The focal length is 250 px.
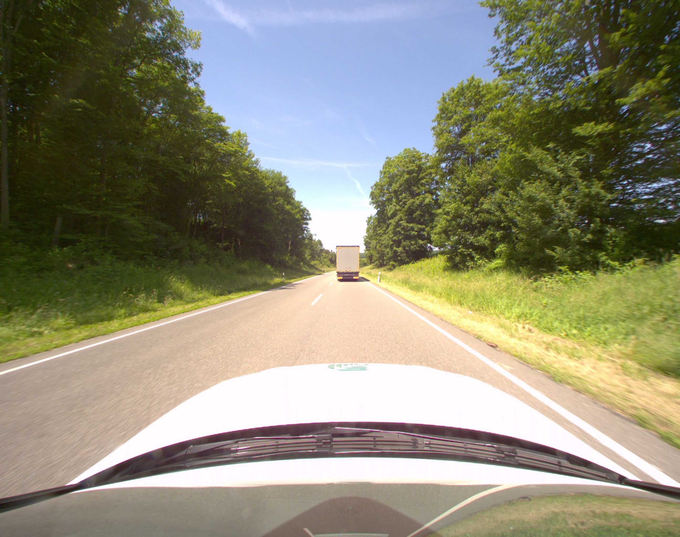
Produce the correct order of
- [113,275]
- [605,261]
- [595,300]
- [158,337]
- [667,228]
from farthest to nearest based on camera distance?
[113,275]
[667,228]
[605,261]
[595,300]
[158,337]

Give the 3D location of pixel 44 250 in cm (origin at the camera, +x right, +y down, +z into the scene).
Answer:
(-1623, -87, 1377)

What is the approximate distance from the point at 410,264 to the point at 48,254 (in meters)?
33.4

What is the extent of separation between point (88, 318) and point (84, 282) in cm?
496

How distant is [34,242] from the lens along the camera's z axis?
13.9 m

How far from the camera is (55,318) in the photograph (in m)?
7.74

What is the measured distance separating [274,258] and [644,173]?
61.7 m

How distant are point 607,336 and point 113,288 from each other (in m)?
16.9

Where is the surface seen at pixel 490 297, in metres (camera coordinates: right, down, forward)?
(4.85, 1.02, 8.49)

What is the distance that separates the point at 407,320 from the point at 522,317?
3242mm

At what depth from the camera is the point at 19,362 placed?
4307 mm

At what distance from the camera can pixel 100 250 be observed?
622 inches

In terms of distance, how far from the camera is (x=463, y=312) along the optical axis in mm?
8236

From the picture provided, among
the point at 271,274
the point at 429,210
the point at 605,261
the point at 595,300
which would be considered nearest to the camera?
the point at 595,300

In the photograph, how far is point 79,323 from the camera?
7502mm

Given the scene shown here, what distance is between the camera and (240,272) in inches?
1121

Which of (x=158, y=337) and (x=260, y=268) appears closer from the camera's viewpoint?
(x=158, y=337)

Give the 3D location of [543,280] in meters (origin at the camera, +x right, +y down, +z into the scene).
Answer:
(6.79, 0.46, 8.69)

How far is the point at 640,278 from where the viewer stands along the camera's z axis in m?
6.75

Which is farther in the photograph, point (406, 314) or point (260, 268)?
point (260, 268)

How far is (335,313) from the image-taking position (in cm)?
860

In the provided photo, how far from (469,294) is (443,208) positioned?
1055 cm

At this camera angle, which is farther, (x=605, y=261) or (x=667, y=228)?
(x=667, y=228)
